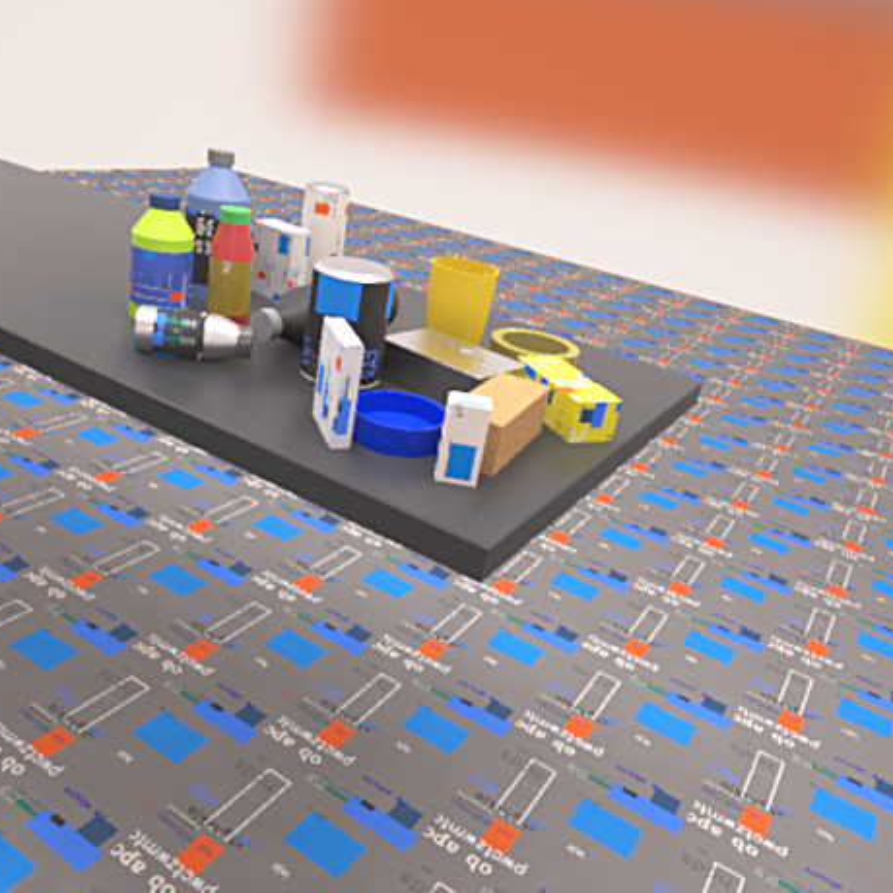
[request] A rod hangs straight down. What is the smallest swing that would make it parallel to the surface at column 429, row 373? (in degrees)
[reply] 0
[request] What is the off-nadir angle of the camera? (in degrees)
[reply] 67
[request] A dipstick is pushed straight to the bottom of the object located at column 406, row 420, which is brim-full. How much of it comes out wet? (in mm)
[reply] 18
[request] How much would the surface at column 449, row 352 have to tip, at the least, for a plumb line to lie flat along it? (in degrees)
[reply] 90
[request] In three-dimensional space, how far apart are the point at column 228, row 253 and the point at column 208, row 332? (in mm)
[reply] 126
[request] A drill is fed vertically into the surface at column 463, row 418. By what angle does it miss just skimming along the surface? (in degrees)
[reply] 0
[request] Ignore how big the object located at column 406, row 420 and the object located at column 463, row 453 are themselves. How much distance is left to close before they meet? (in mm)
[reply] 19
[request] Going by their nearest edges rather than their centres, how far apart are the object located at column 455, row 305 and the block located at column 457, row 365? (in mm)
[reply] 17
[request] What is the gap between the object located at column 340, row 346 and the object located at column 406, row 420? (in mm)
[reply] 5
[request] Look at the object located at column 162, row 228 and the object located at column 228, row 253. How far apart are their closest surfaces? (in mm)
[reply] 17
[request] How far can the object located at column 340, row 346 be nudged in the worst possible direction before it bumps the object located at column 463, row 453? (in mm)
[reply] 69
